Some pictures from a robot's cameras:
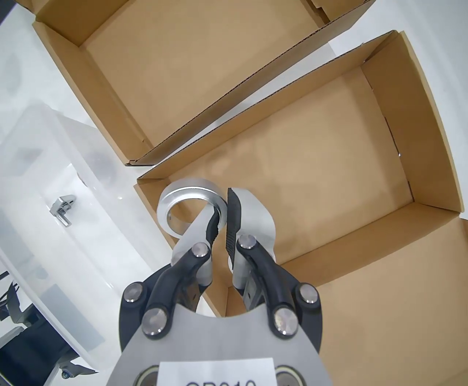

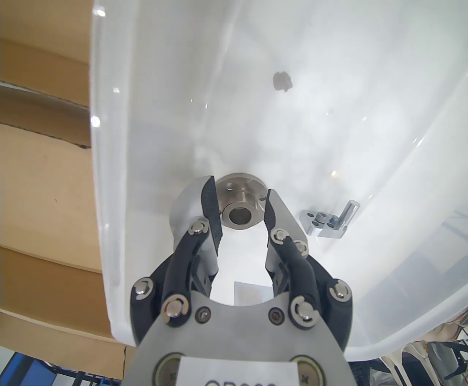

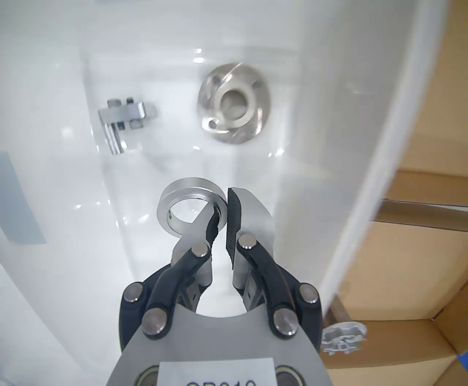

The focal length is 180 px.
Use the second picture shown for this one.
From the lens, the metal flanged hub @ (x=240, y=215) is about 145 mm away.
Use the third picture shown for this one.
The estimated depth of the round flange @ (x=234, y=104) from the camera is 145 mm.
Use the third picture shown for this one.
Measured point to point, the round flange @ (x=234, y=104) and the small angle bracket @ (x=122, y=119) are 88 mm apart.
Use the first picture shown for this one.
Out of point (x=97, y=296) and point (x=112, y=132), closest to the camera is point (x=112, y=132).
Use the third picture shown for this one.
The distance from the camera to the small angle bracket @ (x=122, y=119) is 130 mm.
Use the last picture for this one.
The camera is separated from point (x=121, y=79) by 141 mm.
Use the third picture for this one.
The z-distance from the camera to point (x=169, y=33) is 125 mm.
